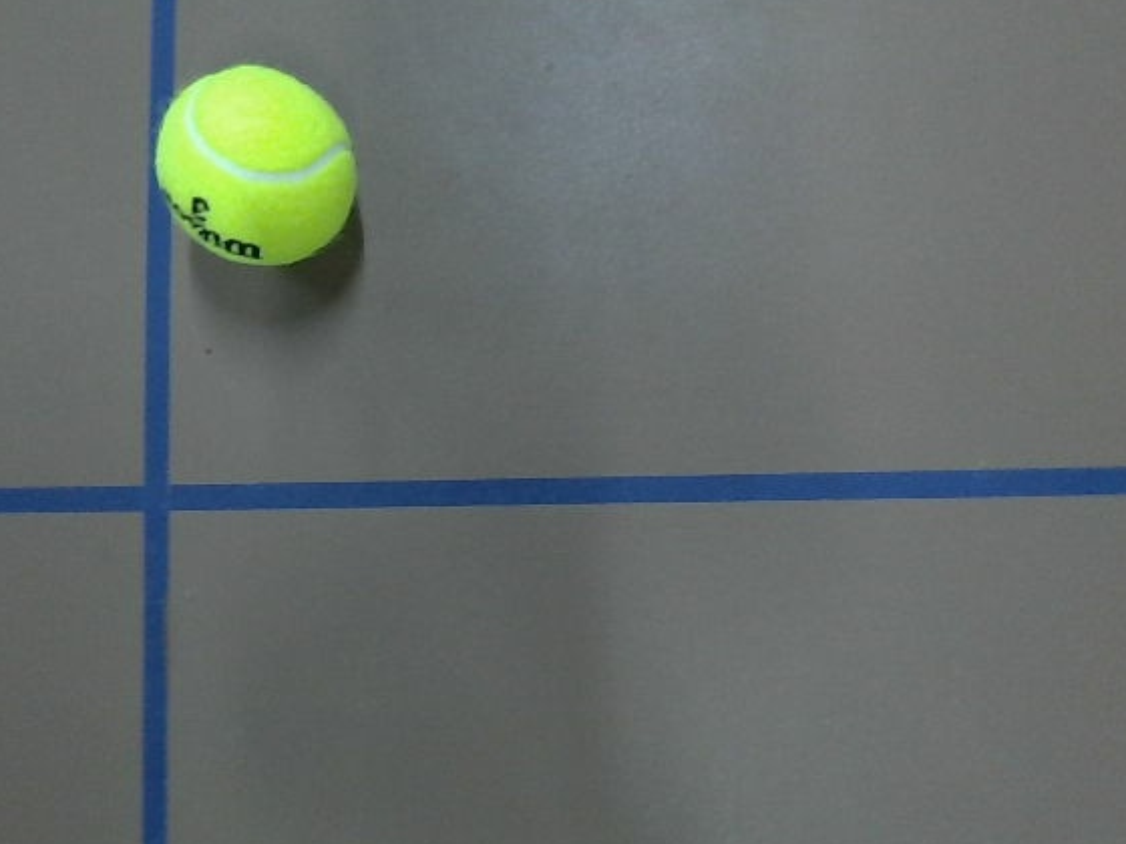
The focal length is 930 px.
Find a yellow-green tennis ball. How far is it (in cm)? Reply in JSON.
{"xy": [256, 171], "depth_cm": 30.5}
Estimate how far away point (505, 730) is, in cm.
34.6
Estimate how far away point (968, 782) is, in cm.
33.2
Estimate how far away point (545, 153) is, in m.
0.36
